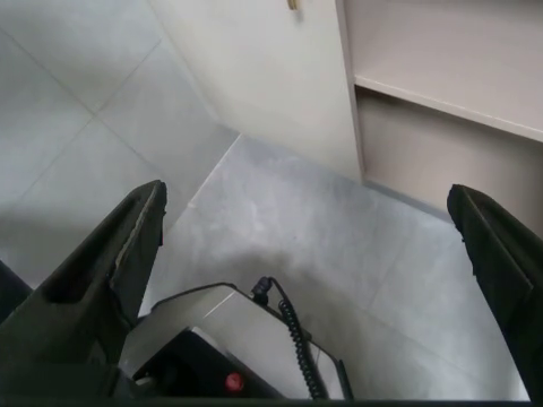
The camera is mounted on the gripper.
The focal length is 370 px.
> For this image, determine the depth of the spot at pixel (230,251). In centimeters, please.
94.7 cm.
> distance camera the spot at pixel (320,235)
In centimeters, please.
87.6 cm.
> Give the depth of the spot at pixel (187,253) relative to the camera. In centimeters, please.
99.7 cm.
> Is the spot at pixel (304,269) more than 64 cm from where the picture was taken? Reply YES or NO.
YES.
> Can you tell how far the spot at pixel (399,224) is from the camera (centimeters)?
79.7 cm.
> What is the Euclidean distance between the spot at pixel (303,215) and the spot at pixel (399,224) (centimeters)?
22.9 cm.
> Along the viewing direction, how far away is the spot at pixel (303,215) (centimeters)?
91.1 cm.
